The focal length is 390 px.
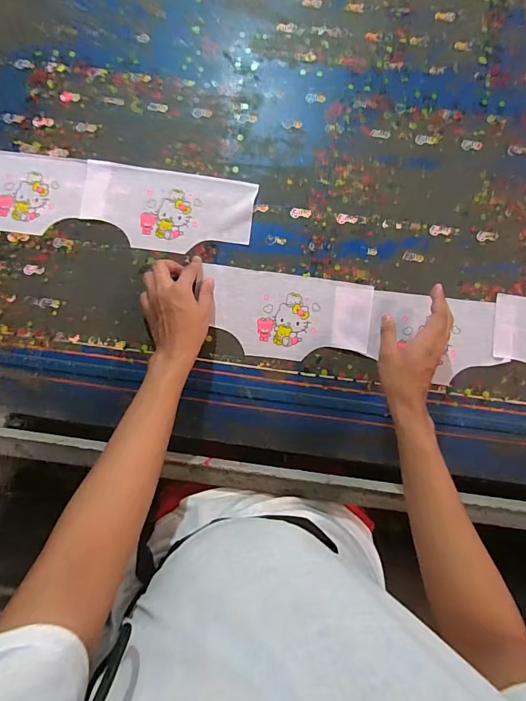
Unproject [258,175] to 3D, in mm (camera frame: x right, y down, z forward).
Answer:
(-6, -294, 622)

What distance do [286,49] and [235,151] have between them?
0.210 meters

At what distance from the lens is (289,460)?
74.8 centimetres

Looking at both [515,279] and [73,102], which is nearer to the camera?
[515,279]

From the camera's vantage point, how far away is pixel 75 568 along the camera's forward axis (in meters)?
0.393

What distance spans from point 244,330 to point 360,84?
47.1 cm

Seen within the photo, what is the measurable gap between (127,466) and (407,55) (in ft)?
2.536

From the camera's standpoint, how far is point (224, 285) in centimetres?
61.5

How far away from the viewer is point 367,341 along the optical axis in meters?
0.601

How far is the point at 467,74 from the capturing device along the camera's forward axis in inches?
23.96

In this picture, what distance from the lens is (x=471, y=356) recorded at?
59.4 centimetres

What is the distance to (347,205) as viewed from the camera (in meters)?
0.612

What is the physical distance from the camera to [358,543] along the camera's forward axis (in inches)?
22.51

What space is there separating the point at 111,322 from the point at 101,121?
0.352 metres

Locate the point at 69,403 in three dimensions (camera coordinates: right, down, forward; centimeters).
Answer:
(-30.2, 7.9, 64.2)

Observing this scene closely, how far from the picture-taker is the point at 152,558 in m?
0.531

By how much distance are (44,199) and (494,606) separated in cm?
83.1

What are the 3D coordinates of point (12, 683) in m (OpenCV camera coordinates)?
(-0.155, 0.206, 0.272)

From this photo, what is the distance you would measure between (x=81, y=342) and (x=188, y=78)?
48.5cm
